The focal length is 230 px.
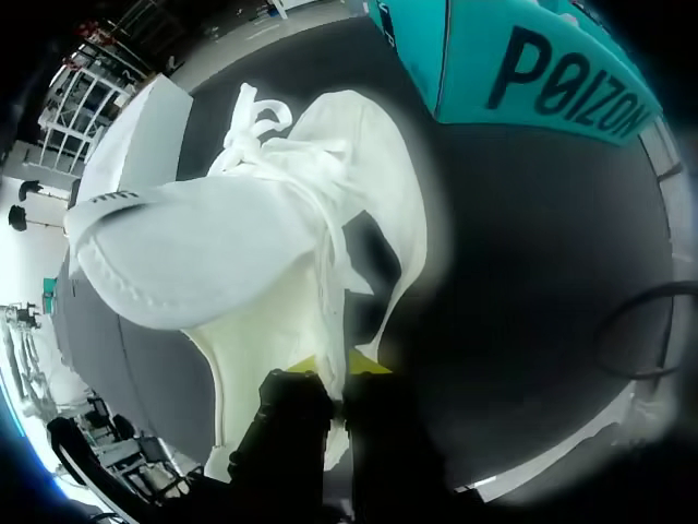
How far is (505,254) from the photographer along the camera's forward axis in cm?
16.4

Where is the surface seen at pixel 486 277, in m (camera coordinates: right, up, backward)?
(0.123, -0.012, -0.167)

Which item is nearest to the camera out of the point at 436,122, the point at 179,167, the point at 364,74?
the point at 436,122

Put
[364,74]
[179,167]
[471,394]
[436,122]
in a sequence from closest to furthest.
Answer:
[471,394], [436,122], [364,74], [179,167]

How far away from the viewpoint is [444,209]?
0.587ft

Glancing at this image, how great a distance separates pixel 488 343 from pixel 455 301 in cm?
5.2

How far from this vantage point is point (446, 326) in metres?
0.173

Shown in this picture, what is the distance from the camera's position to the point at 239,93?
24.5cm

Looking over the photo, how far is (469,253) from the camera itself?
0.564 ft

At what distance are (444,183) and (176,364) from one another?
39.1 cm

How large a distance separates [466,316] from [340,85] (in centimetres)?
27.4

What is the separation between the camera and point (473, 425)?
158 millimetres

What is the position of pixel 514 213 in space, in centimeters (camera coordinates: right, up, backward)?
(15.7, 4.6, -16.3)

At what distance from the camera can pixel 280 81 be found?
0.229 meters

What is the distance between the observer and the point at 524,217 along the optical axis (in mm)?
161

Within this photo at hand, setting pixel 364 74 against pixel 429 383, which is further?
pixel 364 74

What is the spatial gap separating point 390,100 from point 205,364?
14.41 inches

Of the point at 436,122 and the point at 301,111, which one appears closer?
the point at 436,122

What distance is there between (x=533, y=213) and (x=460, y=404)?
0.192 meters

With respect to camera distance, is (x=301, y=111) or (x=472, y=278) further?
(x=301, y=111)

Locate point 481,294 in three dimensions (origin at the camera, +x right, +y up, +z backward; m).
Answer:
(0.118, -0.026, -0.168)

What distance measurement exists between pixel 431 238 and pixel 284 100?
231 millimetres

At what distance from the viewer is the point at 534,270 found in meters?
0.156
